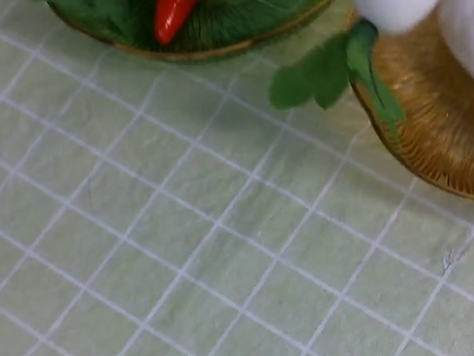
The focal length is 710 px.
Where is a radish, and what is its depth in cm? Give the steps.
Position in the image: (388, 6)
Opposite edges: (356, 8), (434, 8)
Apparent size = 434 - 356 = 78 px
Actual size ≈ 4.9 cm
Depth = focal length · actual size / apparent size = 710 · 4.9 / 78 = 44.6 cm
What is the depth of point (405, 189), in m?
0.46
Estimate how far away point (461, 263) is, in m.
0.44
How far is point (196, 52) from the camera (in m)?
0.47
